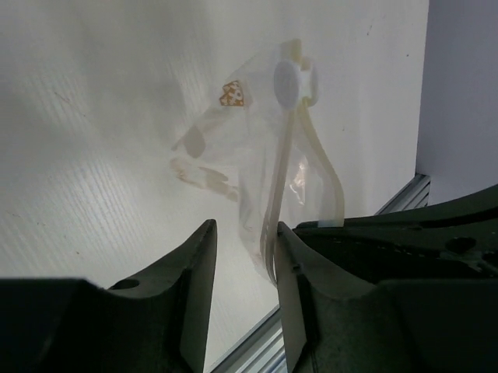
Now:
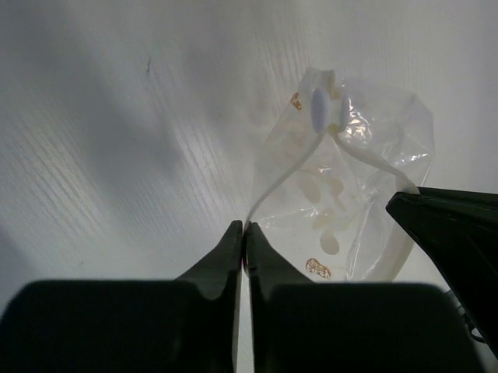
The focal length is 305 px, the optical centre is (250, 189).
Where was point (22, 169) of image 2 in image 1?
out of view
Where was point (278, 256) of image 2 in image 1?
on the gripper
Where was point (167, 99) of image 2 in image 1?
out of view
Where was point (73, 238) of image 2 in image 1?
out of view
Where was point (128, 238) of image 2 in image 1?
out of view
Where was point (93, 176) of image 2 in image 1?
out of view
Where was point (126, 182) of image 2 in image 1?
out of view
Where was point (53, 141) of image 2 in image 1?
out of view
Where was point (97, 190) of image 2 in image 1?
out of view
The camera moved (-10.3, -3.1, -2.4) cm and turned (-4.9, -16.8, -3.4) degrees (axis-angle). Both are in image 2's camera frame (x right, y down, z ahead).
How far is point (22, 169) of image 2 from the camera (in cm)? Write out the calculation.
Match in image 1: out of view, so can't triangulate
Depth by eye ≈ 16.1 cm
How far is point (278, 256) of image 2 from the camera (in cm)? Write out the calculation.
Match in image 1: it moves with the camera, so can't triangulate
Depth by eye ≈ 9.8 cm
